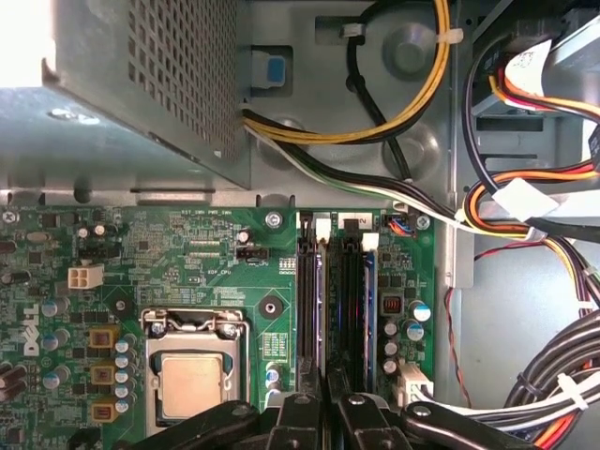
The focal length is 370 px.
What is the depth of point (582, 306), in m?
0.140
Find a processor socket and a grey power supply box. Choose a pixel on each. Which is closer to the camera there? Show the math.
Processor socket: pixel (192, 384), depth ≈ 17.9 cm
Grey power supply box: pixel (141, 84), depth ≈ 6.5 cm
Comparison: 6.5 < 17.9
Closer: grey power supply box
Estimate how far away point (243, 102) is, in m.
0.167
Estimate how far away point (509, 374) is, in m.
0.199
